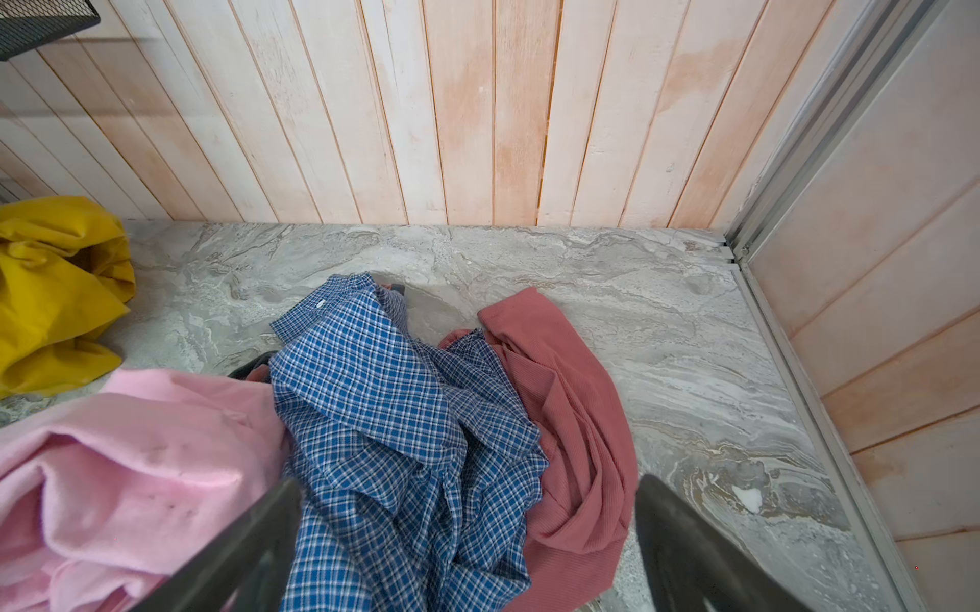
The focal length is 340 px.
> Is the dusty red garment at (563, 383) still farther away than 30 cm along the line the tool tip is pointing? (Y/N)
N
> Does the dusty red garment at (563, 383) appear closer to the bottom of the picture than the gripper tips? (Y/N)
N.
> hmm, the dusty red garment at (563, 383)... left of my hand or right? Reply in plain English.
Right, I think.
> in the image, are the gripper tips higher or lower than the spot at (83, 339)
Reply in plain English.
In the image, the gripper tips appear lower than the spot at (83, 339).
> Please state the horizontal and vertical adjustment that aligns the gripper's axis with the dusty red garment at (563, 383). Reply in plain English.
It's 9.0 cm to the right and 11.5 cm down.
